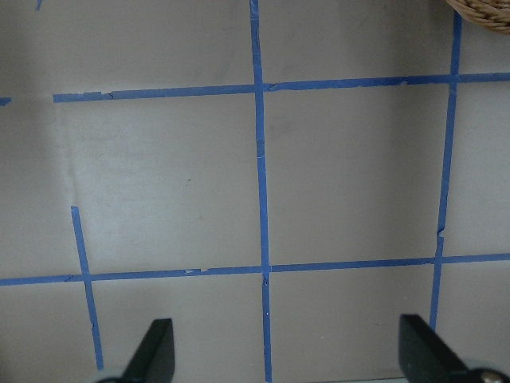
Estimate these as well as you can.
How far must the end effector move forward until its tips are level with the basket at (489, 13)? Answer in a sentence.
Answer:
Counting only the direction the gripper points, the basket at (489, 13) is ahead of the jaw tips by 0.22 m.
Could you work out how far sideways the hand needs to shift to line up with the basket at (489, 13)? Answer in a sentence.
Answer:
The TCP must translate sideways to align with the basket at (489, 13), by 0.21 m right.
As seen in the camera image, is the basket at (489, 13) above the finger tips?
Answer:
Yes.
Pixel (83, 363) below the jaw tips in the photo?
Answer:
Yes.
